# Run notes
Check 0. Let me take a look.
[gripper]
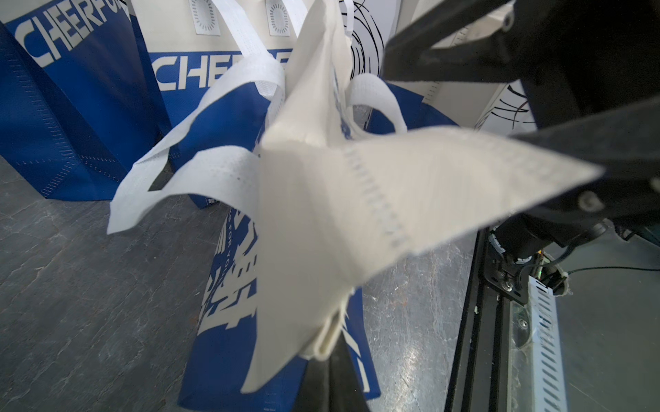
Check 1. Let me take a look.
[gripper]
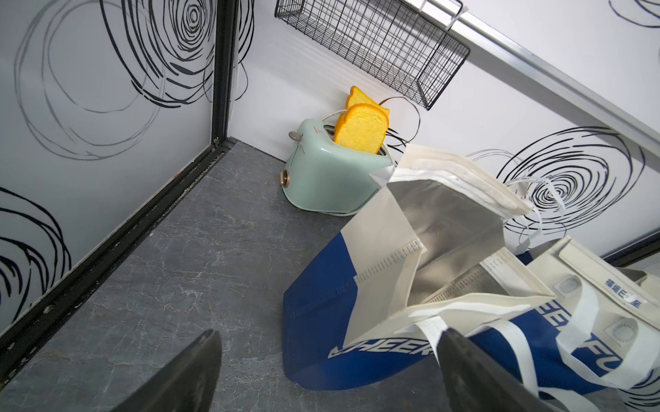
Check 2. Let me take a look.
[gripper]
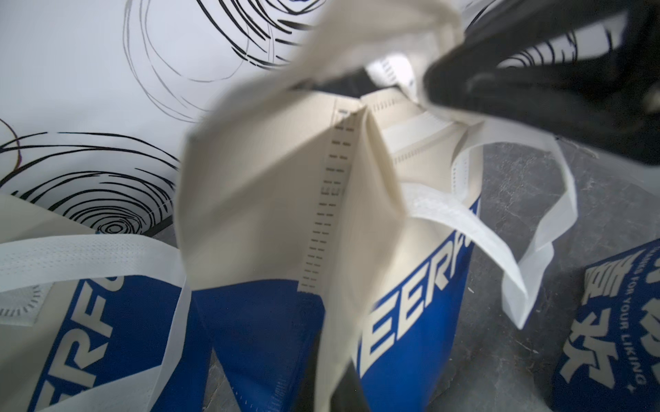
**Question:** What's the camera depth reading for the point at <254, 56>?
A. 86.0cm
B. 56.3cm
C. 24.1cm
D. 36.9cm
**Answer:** D.

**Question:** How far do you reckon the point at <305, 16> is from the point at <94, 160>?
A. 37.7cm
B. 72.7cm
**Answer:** A.

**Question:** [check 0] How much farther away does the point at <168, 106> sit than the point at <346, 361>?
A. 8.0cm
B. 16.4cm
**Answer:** B.

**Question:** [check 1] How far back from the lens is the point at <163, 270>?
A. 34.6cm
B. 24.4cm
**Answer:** A.

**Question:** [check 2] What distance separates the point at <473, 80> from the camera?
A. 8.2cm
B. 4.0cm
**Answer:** A.

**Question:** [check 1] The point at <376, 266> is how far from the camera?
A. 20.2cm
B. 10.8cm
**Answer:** A.

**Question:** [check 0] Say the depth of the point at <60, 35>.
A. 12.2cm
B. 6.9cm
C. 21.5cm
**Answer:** C.

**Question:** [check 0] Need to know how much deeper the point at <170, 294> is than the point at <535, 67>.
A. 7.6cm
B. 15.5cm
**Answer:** B.

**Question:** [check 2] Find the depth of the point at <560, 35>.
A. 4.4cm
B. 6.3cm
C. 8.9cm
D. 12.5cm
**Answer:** B.

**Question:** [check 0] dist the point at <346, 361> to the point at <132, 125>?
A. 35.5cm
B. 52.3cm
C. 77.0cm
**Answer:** A.

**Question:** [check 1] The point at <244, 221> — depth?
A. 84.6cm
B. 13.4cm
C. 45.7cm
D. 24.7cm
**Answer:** C.

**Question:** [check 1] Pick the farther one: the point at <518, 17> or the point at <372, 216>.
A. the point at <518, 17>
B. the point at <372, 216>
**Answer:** A.

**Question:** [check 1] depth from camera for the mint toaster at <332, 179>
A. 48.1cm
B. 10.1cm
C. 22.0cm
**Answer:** A.

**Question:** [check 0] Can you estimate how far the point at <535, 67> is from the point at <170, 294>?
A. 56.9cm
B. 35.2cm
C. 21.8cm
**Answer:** B.

